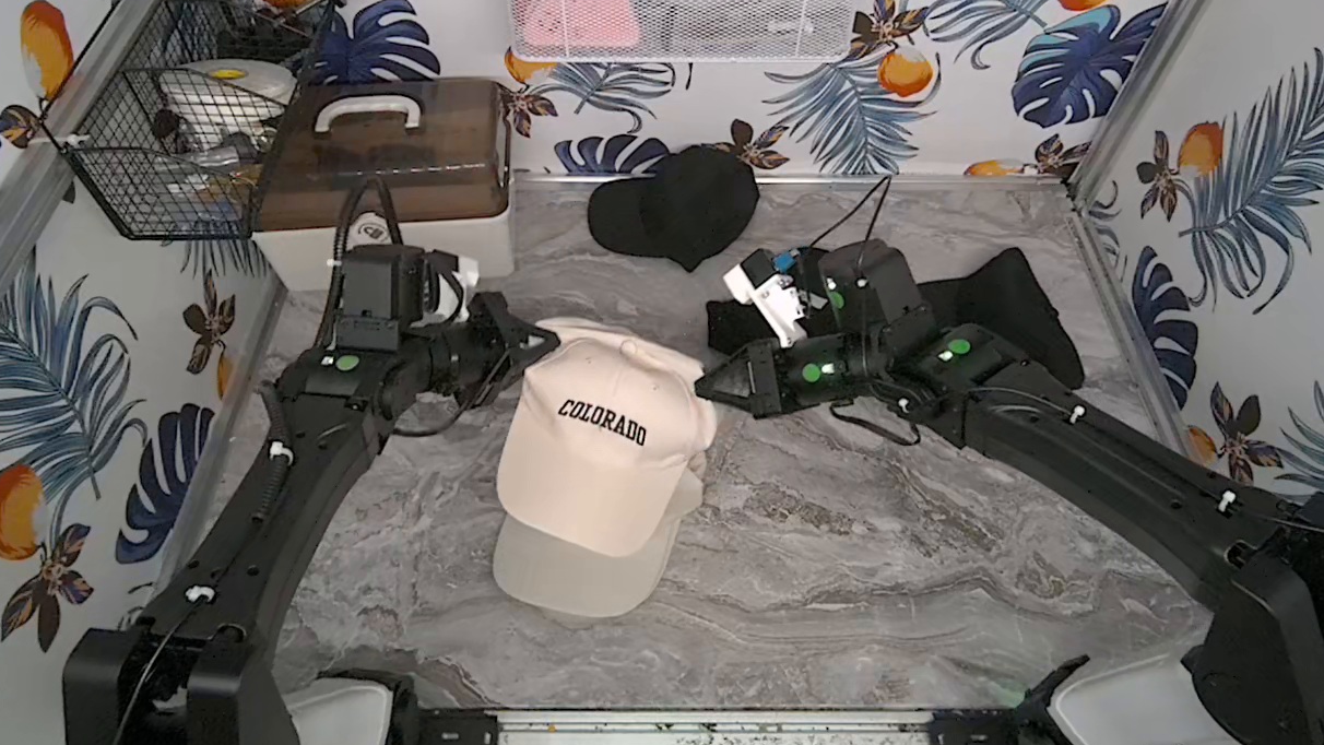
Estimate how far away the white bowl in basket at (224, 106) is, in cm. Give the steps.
Endpoints: (164, 106), (285, 106)
Actual size ≈ 12.3 cm
Size in pixels = 285 − 164 = 121 px
Focal length ≈ 820 px
Distance = focal length × actual size ÷ size in pixels = 820 × 12.3 ÷ 121 = 83.4 cm
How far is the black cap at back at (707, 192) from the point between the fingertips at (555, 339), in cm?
45.9
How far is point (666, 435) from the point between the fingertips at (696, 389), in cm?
5.1
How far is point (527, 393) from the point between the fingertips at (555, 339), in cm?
6.2
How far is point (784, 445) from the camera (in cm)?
96.7
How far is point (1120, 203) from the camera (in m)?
1.196
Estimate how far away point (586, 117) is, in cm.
118.1
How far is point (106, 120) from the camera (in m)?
0.764
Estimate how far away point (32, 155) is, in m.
0.705
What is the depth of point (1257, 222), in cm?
91.2
